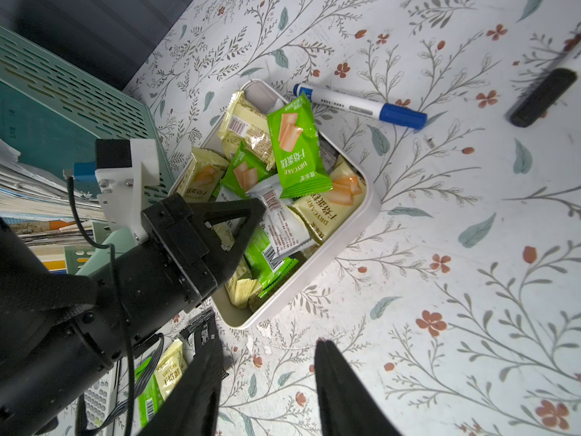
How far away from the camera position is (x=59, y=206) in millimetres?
226

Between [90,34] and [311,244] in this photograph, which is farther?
[90,34]

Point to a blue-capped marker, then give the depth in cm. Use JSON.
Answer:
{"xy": [359, 105], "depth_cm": 24.9}

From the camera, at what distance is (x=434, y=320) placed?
0.699ft

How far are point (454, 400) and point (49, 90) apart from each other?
0.518 meters

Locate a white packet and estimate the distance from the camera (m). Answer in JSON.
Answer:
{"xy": [279, 226], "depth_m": 0.230}

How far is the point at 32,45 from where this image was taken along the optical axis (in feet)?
0.981

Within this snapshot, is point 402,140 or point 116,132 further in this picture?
point 116,132

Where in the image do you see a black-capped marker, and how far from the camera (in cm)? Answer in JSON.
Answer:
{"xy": [544, 94], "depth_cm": 19.2}

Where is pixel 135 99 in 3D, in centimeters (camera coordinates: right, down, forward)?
(-29.1, -20.6, 43.0)

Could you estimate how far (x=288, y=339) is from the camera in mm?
264

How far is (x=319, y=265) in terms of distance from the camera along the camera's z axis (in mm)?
234

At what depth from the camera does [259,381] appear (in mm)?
271

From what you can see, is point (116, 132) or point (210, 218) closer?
point (210, 218)

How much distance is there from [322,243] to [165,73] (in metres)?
0.439

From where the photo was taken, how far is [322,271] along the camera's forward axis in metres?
0.259

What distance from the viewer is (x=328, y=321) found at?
24.9 cm

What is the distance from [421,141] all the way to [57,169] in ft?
1.198

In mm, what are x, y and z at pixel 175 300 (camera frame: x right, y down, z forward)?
(-83, 55, 169)

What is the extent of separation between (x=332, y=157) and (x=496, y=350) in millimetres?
188
